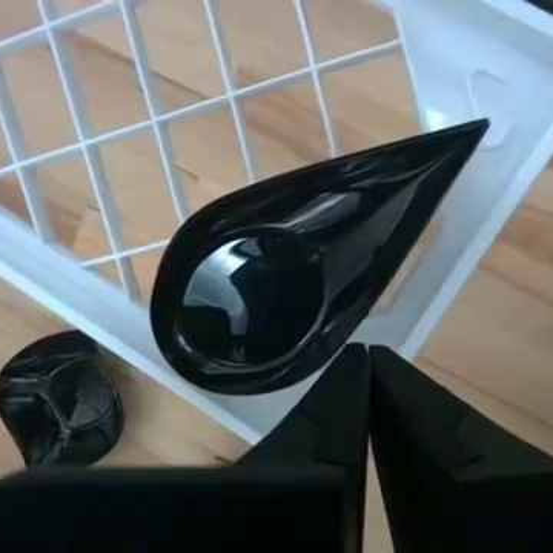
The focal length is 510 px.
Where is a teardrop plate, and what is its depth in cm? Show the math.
Position in the image: (288, 269)
Edges: (299, 170), (357, 327)
Apparent size = √((357 - 299)² + (327 - 170)²) = 167 px
Real size ≈ 4.1 cm
Distance from the camera = focal length · real size / apparent size = 510 · 4.1 / 167 = 12.5 cm
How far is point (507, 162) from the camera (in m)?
0.129
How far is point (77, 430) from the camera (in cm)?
31.2
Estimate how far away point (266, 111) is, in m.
0.276
